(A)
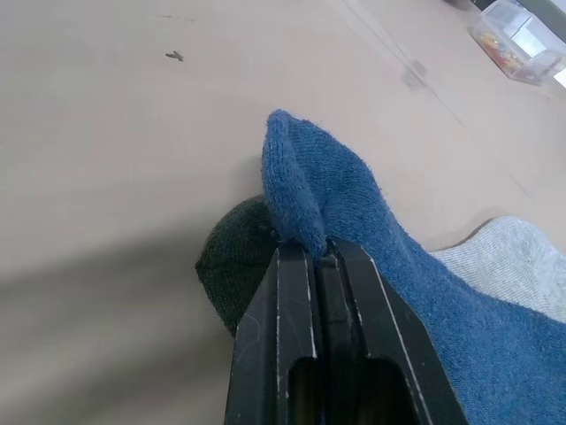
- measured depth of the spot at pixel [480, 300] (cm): 14
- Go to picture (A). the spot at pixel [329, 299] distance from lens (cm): 7
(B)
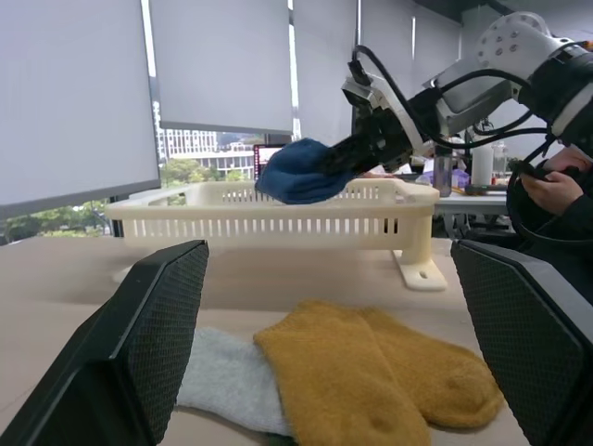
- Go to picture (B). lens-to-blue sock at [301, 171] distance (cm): 36
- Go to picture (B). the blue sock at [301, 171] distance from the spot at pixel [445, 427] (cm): 24
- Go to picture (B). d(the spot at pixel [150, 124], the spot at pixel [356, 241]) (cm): 108
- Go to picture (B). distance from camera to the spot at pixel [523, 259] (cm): 8
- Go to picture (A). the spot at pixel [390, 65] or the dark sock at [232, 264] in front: dark sock at [232, 264]
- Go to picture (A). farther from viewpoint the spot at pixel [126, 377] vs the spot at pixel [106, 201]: spot at pixel [106, 201]
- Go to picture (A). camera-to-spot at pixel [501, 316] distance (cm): 14
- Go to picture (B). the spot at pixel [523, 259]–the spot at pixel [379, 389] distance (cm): 15
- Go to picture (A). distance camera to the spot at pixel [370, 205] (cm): 12
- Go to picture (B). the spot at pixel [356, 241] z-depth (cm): 39
